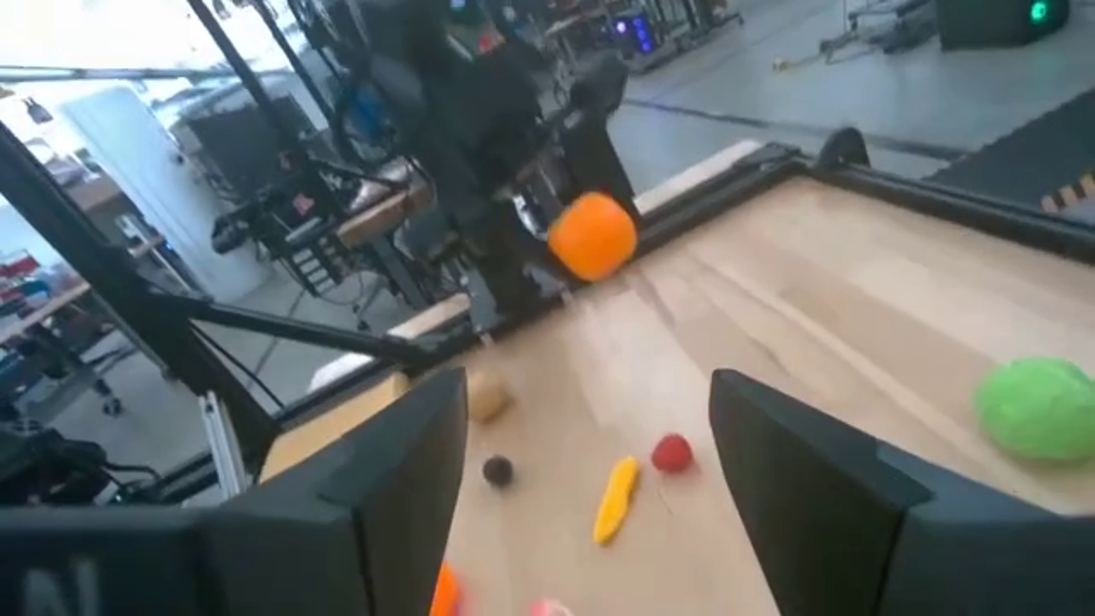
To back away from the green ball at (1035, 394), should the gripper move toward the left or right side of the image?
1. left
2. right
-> 1.
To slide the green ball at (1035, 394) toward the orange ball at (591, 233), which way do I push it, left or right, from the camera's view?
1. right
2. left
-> 2.
